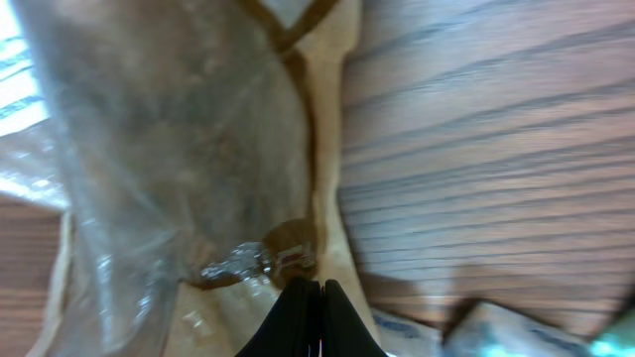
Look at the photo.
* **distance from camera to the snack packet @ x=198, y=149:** 11 centimeters
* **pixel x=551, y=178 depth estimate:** 10 centimeters
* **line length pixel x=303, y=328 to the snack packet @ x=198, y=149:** 7 centimeters
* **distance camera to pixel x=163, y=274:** 14 centimeters
